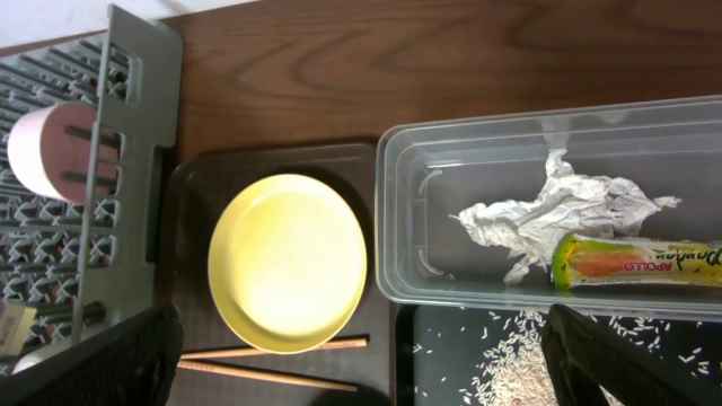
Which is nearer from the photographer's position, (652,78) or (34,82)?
(652,78)

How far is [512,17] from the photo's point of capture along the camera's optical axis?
1.207ft

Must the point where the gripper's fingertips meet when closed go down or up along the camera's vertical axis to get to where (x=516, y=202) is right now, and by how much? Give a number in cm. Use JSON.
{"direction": "up", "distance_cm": 3.4}

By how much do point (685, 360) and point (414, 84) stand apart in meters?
0.34

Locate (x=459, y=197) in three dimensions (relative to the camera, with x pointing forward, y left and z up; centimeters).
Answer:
(35.5, -9.9, 0.3)

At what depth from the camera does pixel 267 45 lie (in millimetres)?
455

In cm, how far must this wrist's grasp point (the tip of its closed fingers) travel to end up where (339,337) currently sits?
29.7

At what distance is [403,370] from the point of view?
34.6 centimetres

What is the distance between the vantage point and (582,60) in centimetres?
34.2

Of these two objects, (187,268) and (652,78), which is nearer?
(652,78)

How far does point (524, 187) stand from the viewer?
13.30 inches

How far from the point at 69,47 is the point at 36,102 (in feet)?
0.38

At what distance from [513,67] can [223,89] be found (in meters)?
0.34

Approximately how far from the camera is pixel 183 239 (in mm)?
450

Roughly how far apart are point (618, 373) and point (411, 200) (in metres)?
0.28

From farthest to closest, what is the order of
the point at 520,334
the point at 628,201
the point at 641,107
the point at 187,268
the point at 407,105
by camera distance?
1. the point at 187,268
2. the point at 407,105
3. the point at 520,334
4. the point at 628,201
5. the point at 641,107

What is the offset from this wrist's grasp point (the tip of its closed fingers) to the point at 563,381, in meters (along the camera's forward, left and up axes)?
(-0.009, -0.049, -0.008)

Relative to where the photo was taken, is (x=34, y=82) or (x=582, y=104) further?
(x=34, y=82)

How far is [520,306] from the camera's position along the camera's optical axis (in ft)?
0.85

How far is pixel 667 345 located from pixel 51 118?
0.61 m

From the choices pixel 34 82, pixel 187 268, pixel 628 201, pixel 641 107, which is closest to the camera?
pixel 641 107

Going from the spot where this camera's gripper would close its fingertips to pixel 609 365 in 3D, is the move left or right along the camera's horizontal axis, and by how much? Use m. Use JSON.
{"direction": "right", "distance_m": 0.049}

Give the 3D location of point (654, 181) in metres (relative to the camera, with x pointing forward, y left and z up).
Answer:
(0.308, -0.252, 0.017)

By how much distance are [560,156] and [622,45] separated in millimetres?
128

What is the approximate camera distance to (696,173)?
30.0cm

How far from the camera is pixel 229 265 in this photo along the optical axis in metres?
0.42

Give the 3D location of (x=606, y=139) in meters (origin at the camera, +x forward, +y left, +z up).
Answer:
(0.315, -0.216, 0.054)
